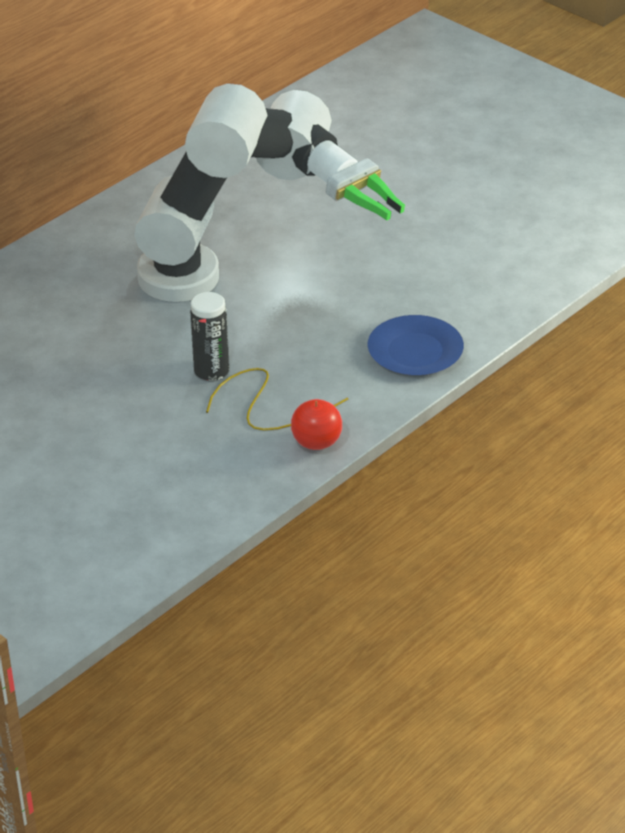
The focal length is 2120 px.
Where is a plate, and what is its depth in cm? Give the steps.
Location: (415, 344)
Edge pixels: (368, 344), (463, 344)
Size in pixels = 463 - 368 = 95 px
Physical size ~ 16.2 cm
Distance = focal length * physical size / size in pixels = 2120 * 16.2 / 95 = 361.5 cm
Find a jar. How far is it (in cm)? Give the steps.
Location: (209, 336)
Edge pixels: (207, 292), (211, 380)
Size in pixels = sqrt((211 - 207)**2 + (380 - 292)**2) = 88 px
Physical size ~ 15.4 cm
Distance = focal length * physical size / size in pixels = 2120 * 15.4 / 88 = 371.0 cm
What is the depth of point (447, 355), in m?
3.589
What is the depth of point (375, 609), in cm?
399.7
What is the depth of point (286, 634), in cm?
395.3
